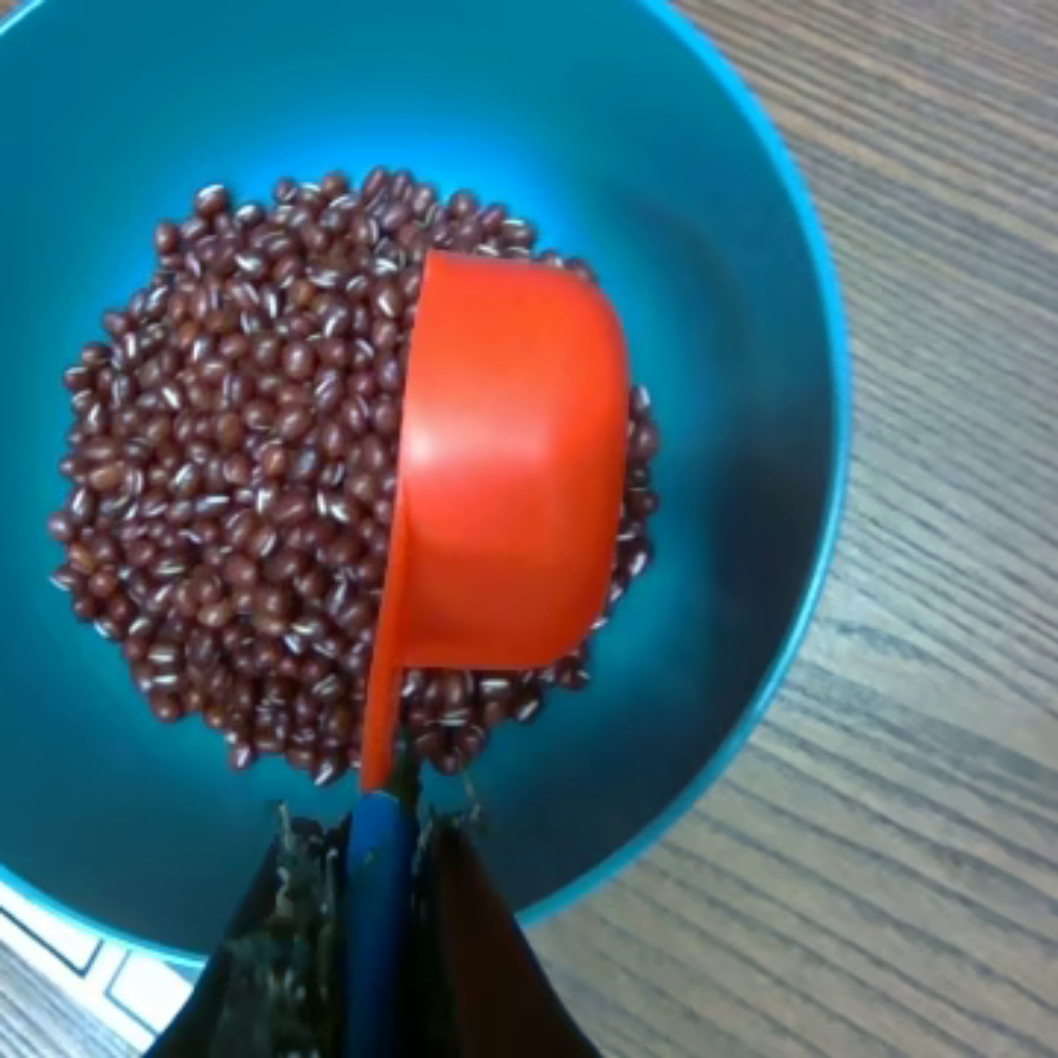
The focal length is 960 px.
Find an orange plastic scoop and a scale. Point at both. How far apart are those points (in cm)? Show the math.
Orange plastic scoop: at (512, 436), depth: about 11.9 cm
Scale: at (127, 985), depth: about 23.1 cm
Difference in the image plane: about 14.7 cm
Depth difference = 23.1 - 11.9 = 11.2 cm
Straight-line distance = sqrt(difference in the image plane^2 + depth difference^2) = sqrt(14.7^2 + 11.2^2) = 18.5 cm
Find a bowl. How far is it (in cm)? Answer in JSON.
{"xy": [565, 104], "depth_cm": 17.1}
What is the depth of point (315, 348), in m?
0.193
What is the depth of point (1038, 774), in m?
0.212
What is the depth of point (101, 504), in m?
0.203
